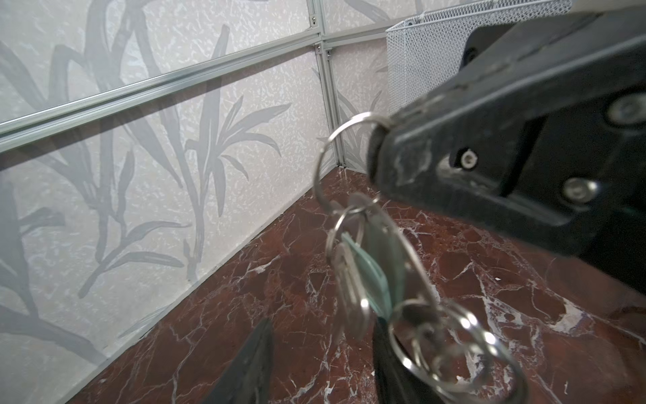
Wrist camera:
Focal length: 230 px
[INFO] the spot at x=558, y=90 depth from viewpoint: 0.052 meters
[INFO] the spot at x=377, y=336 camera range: 0.082 meters
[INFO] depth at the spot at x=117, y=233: 0.438 meters
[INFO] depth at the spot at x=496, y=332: 0.351 meters
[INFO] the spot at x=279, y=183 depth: 0.709 meters
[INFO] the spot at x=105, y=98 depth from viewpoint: 0.355 meters
